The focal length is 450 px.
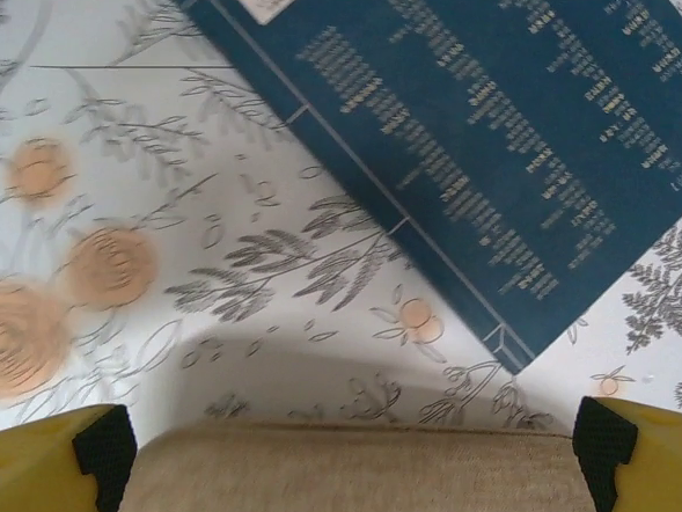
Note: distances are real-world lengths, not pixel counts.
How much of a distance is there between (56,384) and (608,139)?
206 millimetres

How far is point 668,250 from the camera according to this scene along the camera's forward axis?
170 millimetres

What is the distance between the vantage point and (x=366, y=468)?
153 mm

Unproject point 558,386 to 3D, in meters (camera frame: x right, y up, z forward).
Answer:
(0.081, -0.049, 0.167)

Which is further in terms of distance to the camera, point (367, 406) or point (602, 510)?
point (367, 406)

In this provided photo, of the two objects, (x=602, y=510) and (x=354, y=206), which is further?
(x=354, y=206)

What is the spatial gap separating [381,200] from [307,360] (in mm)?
61

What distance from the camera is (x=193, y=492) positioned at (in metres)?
0.14

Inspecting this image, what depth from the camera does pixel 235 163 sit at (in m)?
0.15

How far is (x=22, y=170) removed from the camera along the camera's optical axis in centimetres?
14.8

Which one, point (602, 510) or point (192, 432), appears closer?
point (602, 510)

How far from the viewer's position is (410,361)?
161 mm

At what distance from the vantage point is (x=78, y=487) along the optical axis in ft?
0.26

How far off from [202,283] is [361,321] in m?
0.06

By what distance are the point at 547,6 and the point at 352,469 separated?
0.562 ft

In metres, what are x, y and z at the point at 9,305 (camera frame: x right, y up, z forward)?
(-0.108, -0.016, 0.148)

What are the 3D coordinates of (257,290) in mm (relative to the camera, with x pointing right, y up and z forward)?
(-29, -12, 156)

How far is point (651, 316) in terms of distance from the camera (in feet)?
0.56

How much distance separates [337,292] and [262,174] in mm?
48

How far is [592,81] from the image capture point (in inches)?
6.06

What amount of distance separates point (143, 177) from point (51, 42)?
0.05 m
